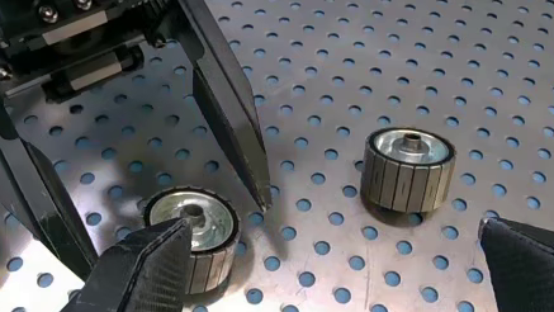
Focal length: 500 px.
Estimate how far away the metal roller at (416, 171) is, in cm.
19.5
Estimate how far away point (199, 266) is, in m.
0.181
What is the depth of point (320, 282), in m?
0.199
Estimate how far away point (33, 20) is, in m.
0.139
